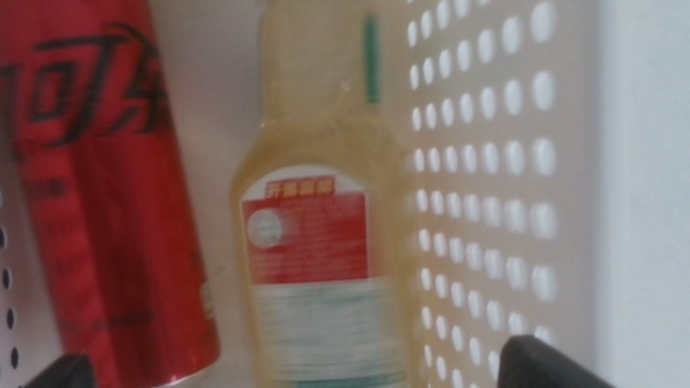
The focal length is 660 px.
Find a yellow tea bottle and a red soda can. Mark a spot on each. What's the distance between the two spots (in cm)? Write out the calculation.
Yellow tea bottle: at (324, 257), depth ≈ 20.3 cm
Red soda can: at (93, 185), depth ≈ 21.6 cm
Gap across the image ≈ 7.8 cm
Depth gap = 21.6 - 20.3 = 1.3 cm
Distance = √(gap across the image² + depth gap²) = √(7.8² + 1.3²) = 7.9 cm
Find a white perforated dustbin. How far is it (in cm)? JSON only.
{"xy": [485, 170], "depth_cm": 19.9}
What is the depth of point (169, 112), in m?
0.236
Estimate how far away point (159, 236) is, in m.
0.225
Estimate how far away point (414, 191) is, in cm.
25.2
